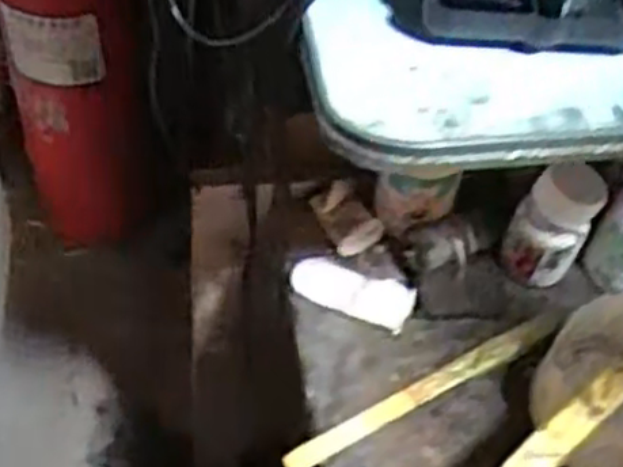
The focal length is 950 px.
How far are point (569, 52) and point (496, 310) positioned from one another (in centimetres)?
19.2

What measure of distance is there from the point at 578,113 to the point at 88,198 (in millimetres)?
652

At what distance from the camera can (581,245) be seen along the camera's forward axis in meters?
0.56

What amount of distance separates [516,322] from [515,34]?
0.673 feet

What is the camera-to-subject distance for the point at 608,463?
491 millimetres

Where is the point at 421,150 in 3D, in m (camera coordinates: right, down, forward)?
(0.046, -0.035, 0.395)

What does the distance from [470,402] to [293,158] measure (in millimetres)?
182

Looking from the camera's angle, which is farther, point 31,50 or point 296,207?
point 31,50

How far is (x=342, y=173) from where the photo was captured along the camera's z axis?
0.60 metres

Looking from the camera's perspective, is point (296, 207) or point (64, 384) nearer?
point (296, 207)

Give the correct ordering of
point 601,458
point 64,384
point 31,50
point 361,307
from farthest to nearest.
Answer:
point 64,384 → point 31,50 → point 361,307 → point 601,458

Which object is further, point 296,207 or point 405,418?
point 296,207

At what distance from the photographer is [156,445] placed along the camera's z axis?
89.0 cm

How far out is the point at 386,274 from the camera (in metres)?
0.58

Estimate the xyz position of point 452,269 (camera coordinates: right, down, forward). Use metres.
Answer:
(0.086, 0.021, 0.576)

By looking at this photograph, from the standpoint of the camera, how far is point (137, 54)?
2.608 feet

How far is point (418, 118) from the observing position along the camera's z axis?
1.336 feet

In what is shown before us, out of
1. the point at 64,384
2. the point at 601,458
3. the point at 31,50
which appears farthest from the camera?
the point at 64,384

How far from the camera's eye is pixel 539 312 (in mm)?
563

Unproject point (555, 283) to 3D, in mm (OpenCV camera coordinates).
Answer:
(151, 30, 585)

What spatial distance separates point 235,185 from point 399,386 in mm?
168

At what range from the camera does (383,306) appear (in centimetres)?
56.1

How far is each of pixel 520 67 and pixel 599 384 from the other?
0.16 meters
